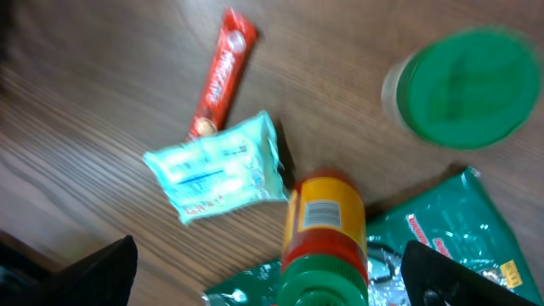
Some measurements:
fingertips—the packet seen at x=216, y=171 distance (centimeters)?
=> 16.2 cm
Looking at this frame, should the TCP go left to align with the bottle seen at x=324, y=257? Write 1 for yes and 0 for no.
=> 0
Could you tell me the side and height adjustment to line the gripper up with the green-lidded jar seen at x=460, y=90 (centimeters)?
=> right by 10.6 cm, up by 3.9 cm
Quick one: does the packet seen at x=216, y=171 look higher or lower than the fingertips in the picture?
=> higher
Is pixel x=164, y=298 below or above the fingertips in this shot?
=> below
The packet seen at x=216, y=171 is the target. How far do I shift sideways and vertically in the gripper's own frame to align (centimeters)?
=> left by 4.9 cm, down by 4.8 cm
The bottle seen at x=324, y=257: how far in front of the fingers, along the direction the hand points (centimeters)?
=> 2.3 cm
